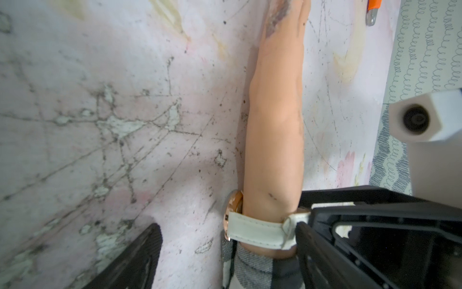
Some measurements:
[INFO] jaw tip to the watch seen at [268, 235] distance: 0.9 in
